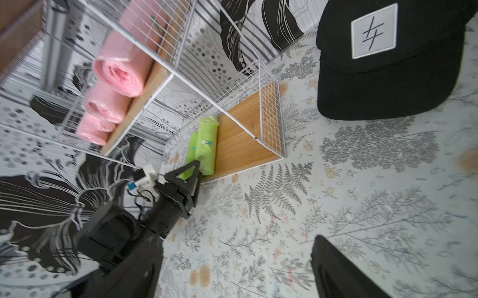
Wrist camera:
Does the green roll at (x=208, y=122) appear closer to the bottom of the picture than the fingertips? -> no
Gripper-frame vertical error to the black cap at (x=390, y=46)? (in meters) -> up by 0.103 meters
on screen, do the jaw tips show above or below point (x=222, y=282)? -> above
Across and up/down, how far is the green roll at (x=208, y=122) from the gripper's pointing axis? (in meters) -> left by 0.086 meters; down by 0.064 meters
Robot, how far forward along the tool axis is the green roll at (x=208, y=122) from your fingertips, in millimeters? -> 402 millimeters
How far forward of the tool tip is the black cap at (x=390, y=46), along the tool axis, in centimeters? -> 20.1 centimeters
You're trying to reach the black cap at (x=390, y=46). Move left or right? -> right
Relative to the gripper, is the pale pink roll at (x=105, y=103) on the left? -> yes
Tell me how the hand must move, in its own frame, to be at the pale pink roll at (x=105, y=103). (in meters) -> left by 0.176 meters; up by 0.039 meters; forward by 0.159 meters
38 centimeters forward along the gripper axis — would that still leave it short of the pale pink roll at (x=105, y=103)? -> no
